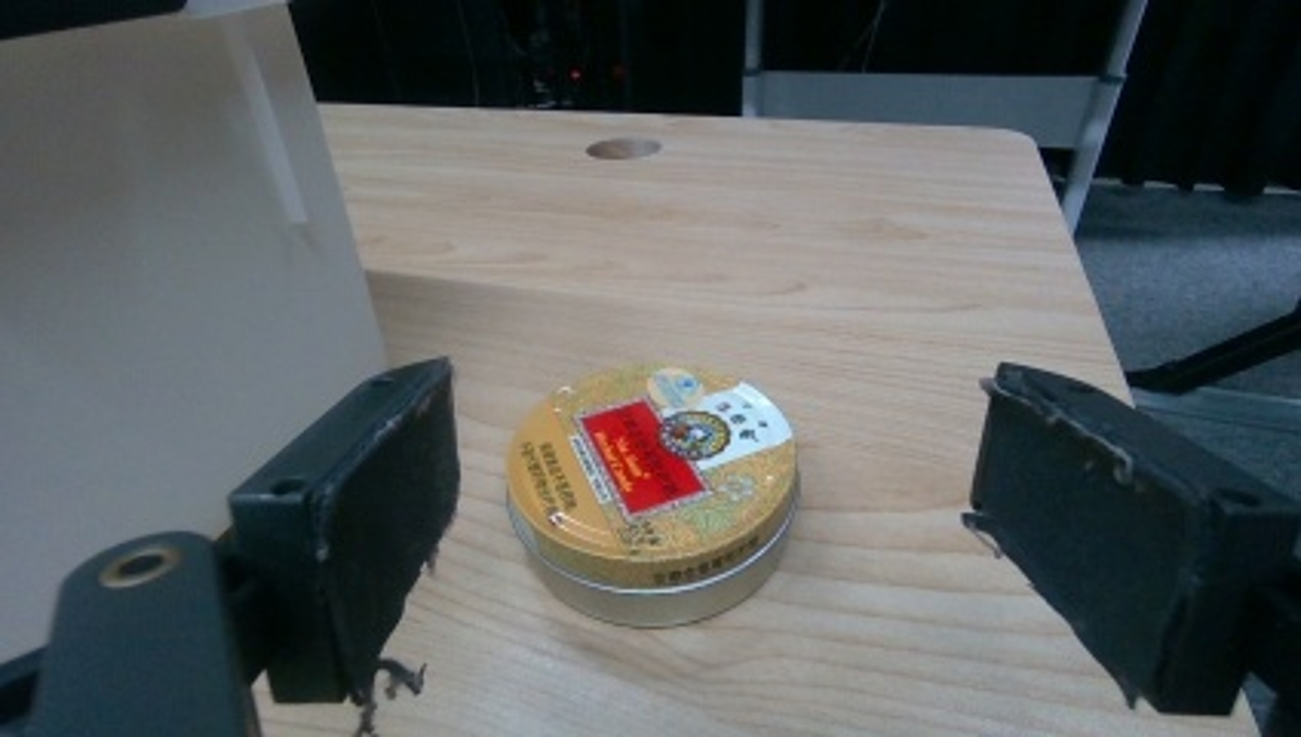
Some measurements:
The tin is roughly seven centimetres across.
